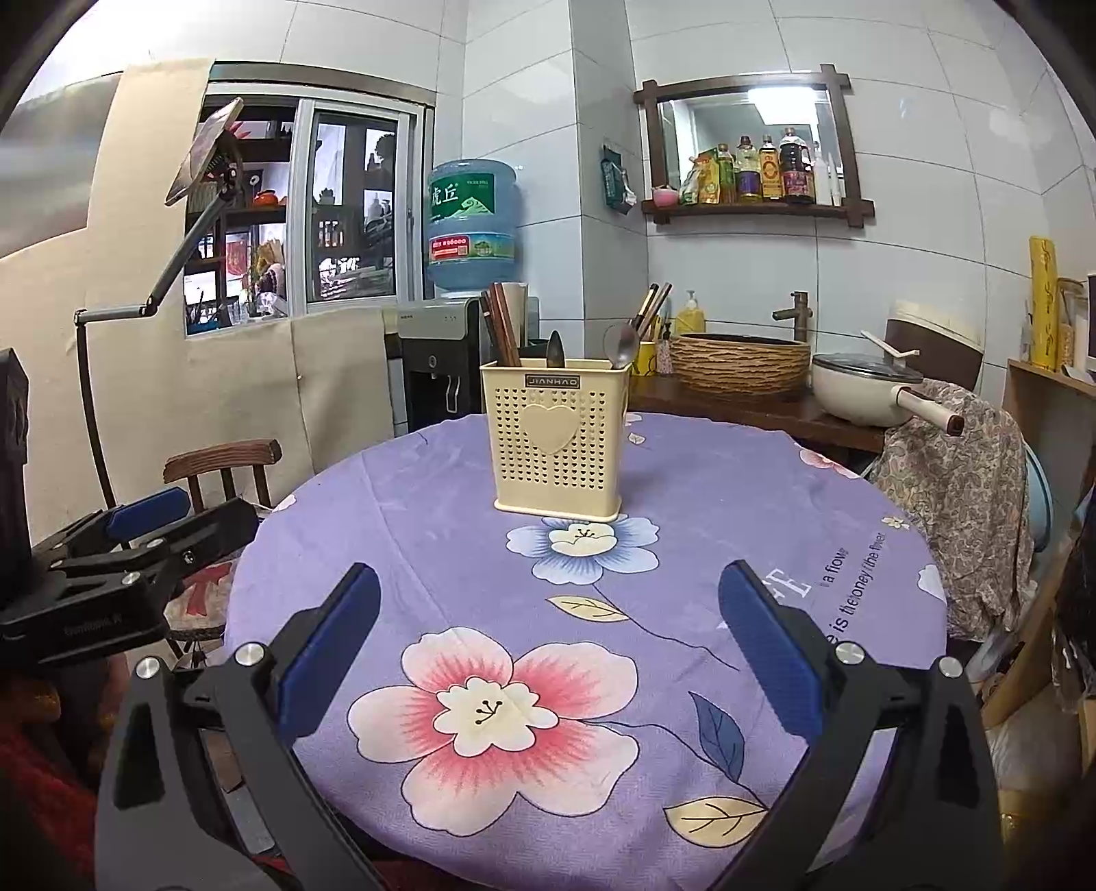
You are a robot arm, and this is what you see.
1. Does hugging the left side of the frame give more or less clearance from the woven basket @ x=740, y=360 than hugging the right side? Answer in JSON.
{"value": "more"}
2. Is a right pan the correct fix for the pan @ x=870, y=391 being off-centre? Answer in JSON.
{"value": "yes"}
